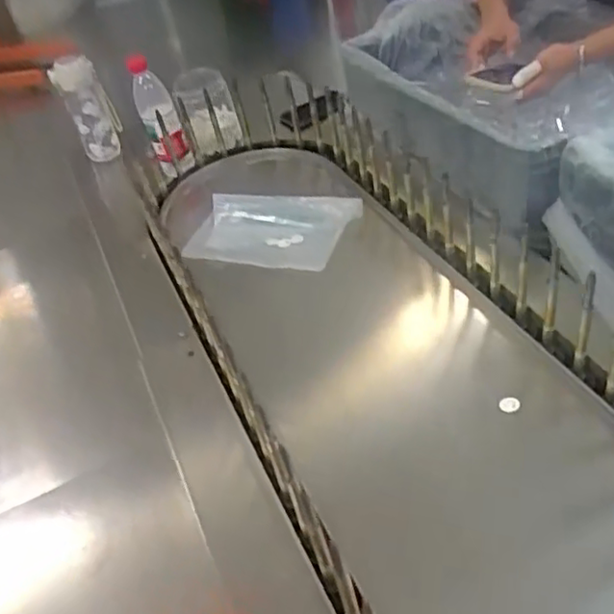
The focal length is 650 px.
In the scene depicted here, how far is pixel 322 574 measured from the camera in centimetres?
59.5

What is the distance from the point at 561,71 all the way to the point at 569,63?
19 millimetres

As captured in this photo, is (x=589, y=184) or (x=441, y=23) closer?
(x=589, y=184)

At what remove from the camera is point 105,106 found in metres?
1.216

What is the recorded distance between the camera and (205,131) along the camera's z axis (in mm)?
1220

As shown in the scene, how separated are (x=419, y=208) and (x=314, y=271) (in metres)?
0.177

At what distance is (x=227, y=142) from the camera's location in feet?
3.863

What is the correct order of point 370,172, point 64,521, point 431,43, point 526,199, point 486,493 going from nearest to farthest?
1. point 486,493
2. point 526,199
3. point 370,172
4. point 431,43
5. point 64,521

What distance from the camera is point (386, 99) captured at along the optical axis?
1031mm

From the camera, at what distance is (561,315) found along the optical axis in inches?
33.25

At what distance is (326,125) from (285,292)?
0.322 m

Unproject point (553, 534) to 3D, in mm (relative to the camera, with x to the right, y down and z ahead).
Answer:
(251, 231, 661)

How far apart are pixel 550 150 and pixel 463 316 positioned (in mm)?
239

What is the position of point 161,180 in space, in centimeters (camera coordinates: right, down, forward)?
(-24.9, -21.6, 111.1)

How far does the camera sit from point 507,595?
2.227 ft

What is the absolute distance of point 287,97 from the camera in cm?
118.9

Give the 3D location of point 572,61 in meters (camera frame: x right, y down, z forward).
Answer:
(0.425, -0.394, 1.045)

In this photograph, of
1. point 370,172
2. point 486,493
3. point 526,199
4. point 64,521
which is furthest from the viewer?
point 64,521

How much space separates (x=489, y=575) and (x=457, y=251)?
1.352ft

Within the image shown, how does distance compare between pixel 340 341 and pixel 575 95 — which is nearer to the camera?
pixel 340 341

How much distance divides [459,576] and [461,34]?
0.940 meters

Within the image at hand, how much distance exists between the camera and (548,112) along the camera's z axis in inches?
42.53

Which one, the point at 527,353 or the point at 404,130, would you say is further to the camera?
the point at 404,130
